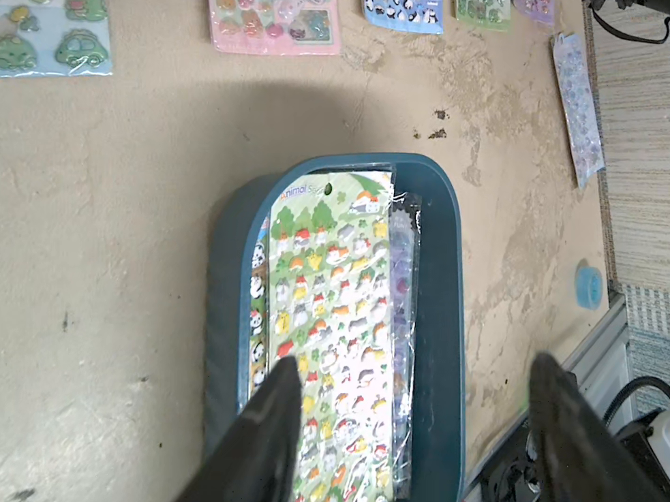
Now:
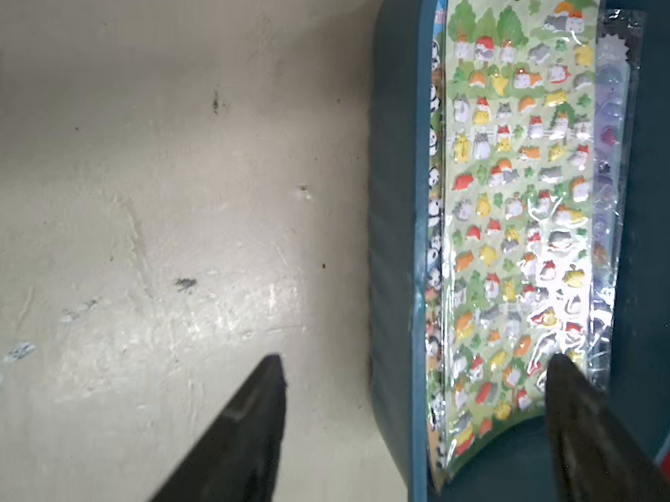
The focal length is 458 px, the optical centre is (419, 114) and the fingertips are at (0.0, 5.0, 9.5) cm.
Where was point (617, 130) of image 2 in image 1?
[408, 280]
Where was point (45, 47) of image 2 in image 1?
out of view
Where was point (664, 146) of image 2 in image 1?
[438, 291]
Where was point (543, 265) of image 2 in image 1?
[354, 401]
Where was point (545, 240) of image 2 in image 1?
[355, 379]
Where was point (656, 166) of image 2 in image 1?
[434, 306]
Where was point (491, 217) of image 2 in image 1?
[309, 371]
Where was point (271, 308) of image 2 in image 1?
[108, 497]
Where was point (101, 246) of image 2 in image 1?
out of view
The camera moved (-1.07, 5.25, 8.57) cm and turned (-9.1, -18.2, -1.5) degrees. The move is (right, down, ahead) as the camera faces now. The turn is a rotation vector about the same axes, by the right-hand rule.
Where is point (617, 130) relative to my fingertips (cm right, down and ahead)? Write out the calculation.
Match in image 1: (408, 280)
Lens distortion: small, but non-square pixels can throw off triangulation
Estimated depth ≈ 24.8 cm
Right of the camera = (x - centre x) × depth / focal length = (617 - 419) × 24.8 / 458 = 10.7 cm
Down from the camera = (y - centre y) × depth / focal length = (130 - 114) × 24.8 / 458 = 0.9 cm
Offset = (right, down, depth) - fingertips = (10.7, 0.9, 24.8) - (0.0, 5.0, 9.5) = (10.7, -4.1, 15.3) cm
If I closed now, would that point be between the fingertips? no
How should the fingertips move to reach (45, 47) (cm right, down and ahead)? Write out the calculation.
Match in image 1: out of view, so can't triangulate
Estimated depth ≈ 14.9 cm
Right of the camera ≈ -12.2 cm
Down from the camera ≈ -2.0 cm
Offset = (right, down, depth) - fingertips = (-12.2, -2.0, 14.9) - (0.0, 5.0, 9.5) = (-12.2, -7.0, 5.4) cm
If I closed now, would that point be between the fingertips? no
